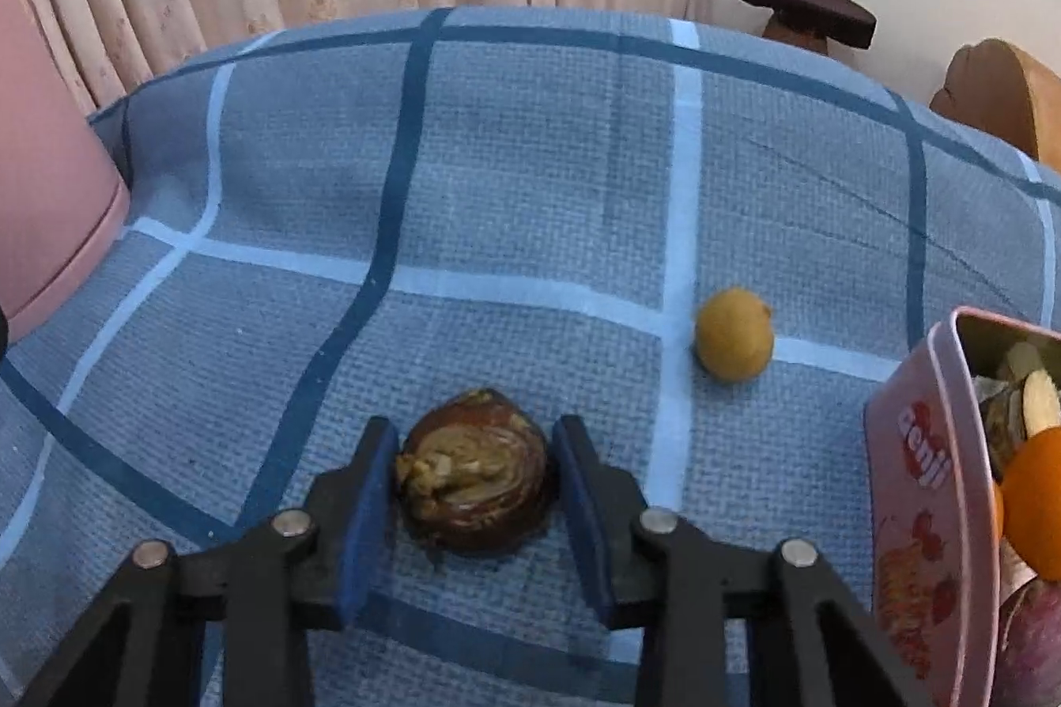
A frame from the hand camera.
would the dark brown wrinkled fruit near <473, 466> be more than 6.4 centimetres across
No
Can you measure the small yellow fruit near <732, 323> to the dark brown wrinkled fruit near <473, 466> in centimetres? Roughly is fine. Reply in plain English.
Around 8 centimetres.
